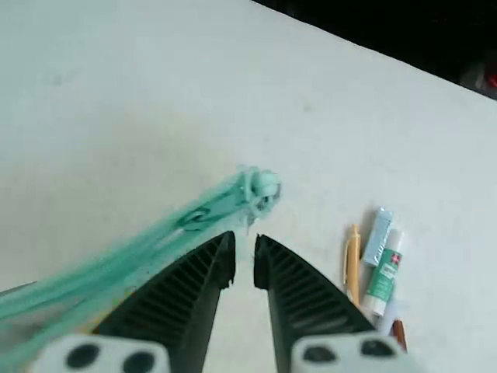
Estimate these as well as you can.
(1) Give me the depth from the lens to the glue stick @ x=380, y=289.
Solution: Roughly 32.0 centimeters.
